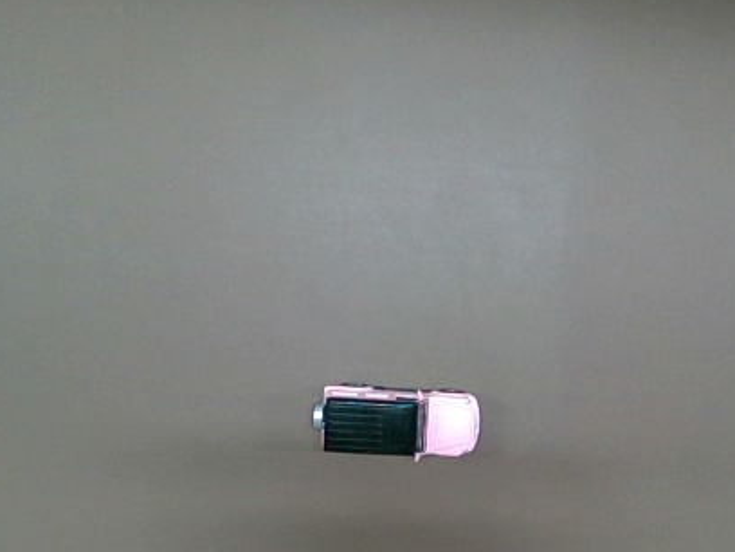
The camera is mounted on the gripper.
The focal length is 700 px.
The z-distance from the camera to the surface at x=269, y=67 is 59 centimetres.
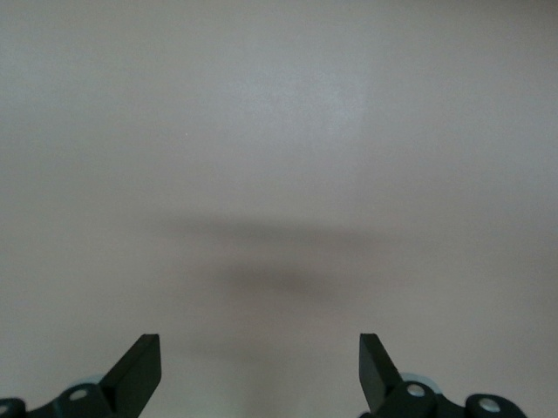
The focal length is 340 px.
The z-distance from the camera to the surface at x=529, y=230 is 54 centimetres.
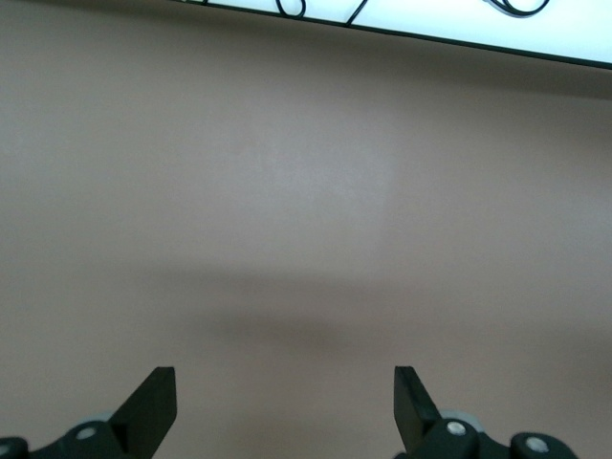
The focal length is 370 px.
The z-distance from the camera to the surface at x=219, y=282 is 57 centimetres.
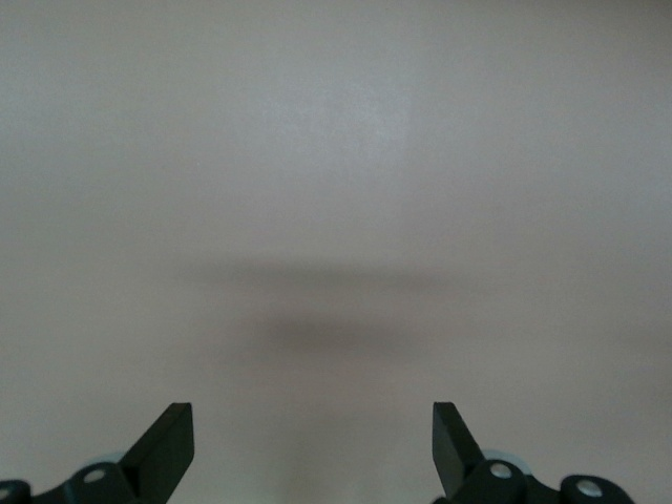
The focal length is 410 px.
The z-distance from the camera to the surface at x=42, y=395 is 60 centimetres.
